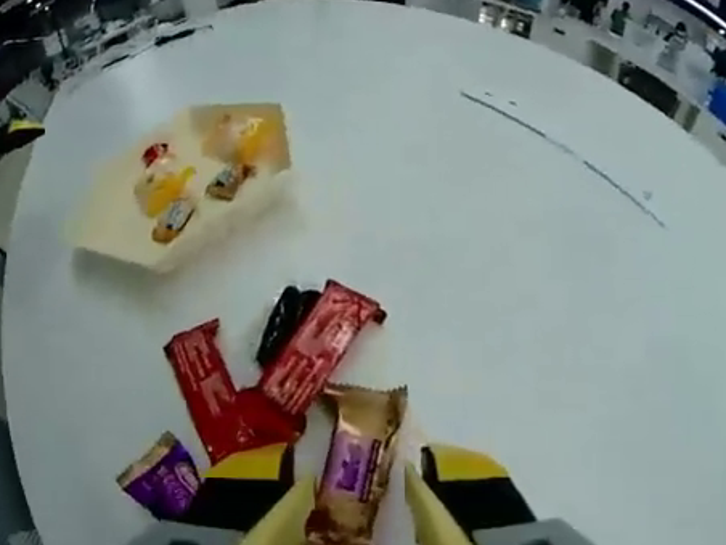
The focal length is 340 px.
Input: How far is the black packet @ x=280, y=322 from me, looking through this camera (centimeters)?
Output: 17.2
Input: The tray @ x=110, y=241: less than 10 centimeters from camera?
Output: Nope.
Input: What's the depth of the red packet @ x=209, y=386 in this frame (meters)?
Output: 0.146
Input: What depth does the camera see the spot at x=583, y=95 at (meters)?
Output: 0.449
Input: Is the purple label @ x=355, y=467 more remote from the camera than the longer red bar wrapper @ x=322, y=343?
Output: Nope.
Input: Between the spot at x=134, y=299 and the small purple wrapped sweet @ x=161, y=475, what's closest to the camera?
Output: small purple wrapped sweet @ x=161, y=475
